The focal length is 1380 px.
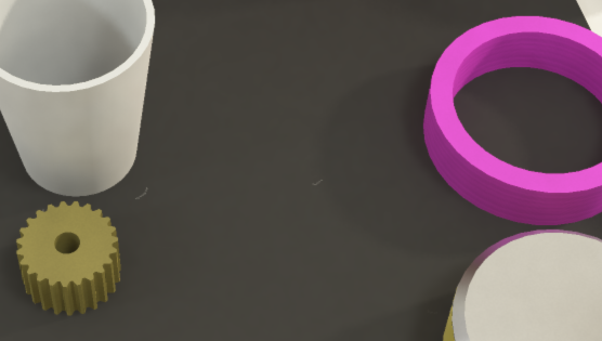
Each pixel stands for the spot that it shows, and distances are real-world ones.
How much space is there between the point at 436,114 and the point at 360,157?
1.54 inches

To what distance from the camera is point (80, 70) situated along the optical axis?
1.906 ft

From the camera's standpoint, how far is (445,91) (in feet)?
1.92

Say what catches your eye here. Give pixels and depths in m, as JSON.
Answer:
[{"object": "cup", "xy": [64, 44], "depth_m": 0.569}, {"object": "can", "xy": [560, 328], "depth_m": 0.508}, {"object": "gear", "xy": [68, 258], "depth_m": 0.529}]

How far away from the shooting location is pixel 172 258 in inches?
21.95

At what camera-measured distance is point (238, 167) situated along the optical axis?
1.920 feet

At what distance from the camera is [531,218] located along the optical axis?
0.57 m

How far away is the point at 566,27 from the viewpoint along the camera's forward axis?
60.8cm

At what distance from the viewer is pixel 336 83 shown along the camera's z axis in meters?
0.61

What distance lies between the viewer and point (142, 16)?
0.53 meters

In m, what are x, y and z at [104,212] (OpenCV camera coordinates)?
(-0.081, 0.017, 0.568)

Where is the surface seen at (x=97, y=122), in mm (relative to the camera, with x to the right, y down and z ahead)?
(-77, -18, 525)
